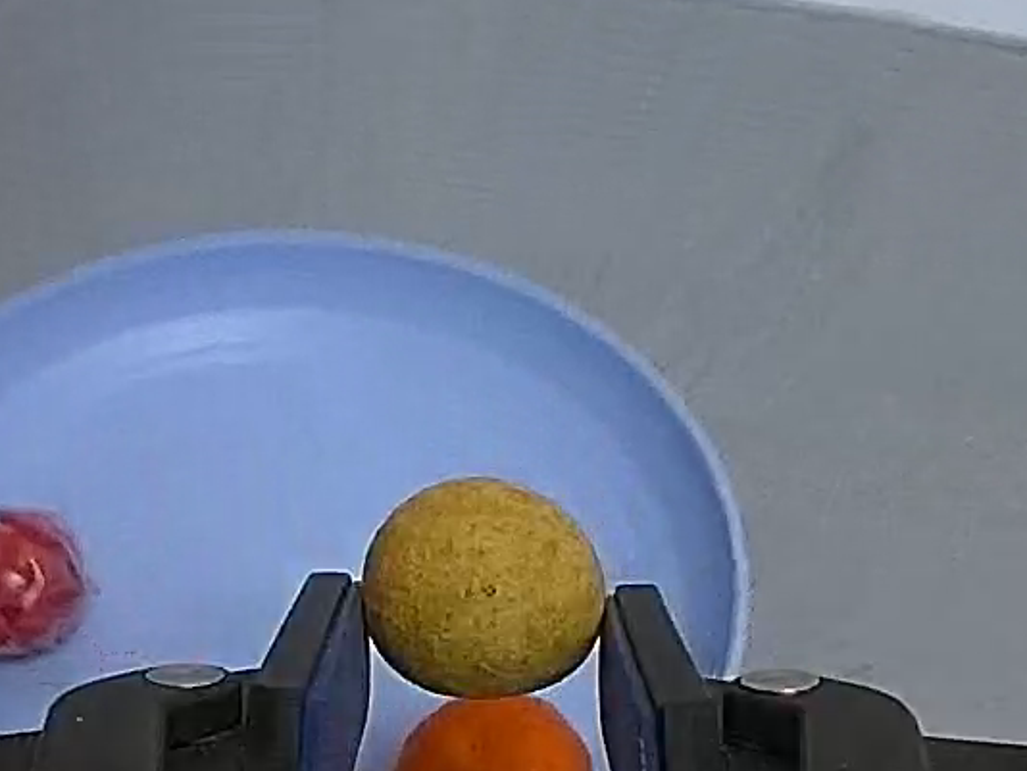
Suppose one were moved onto the camera's line of sight to the other, both keeping their distances. Which of the small yellow fruit at [483, 591] or the red fruit at [14, 573] would do the blocking? the small yellow fruit
If we want the small yellow fruit at [483, 591] and the red fruit at [14, 573] less likely to touch, which way should the red fruit at [14, 573] be nudged sideways in the picture, left or right? left
Which side of the red fruit at [14, 573], left or right in the camera view, faces away from the small yellow fruit at [483, 591]? left
First claim: the small yellow fruit at [483, 591] is not nearer the camera than the red fruit at [14, 573]. Second claim: the red fruit at [14, 573] is not nearer the camera than the small yellow fruit at [483, 591]. Which is mistaken, the second claim or the first claim? the first claim
